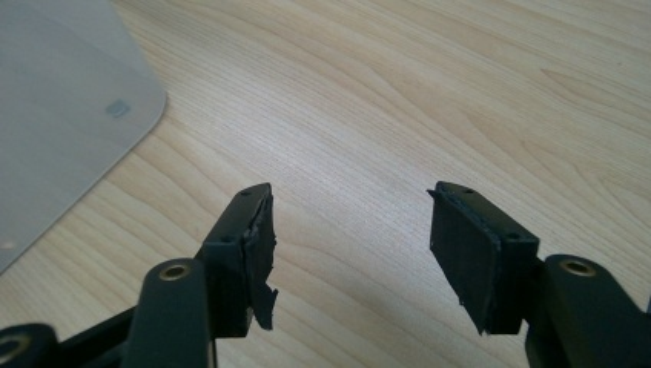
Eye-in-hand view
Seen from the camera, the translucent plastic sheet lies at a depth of 7.6 inches.
